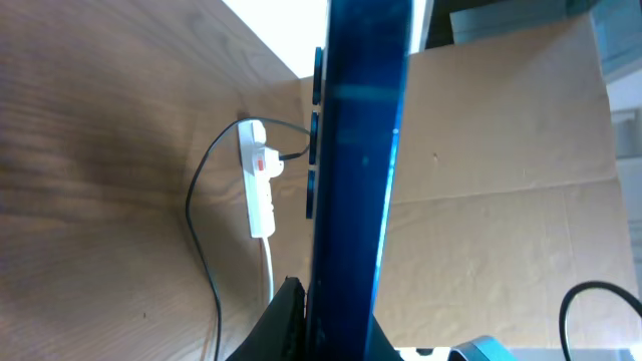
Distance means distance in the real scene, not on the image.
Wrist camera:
how far is it point (316, 30) to point (121, 337)
Answer:
In the real scene, point (316, 30) and point (121, 337) are separated by 0.669 m, point to point.
Is point (600, 122) less than 0.3 m away from where the picture was taken? Reply YES or NO.
Answer:
NO
Please compute the straight-line distance between point (446, 116) and point (600, 122).
Answer:
The distance separating point (446, 116) and point (600, 122) is roughly 0.347 m.
How far away does point (121, 337) sit from the point where this was shot?
Answer:
Point (121, 337) is at a depth of 0.287 m.
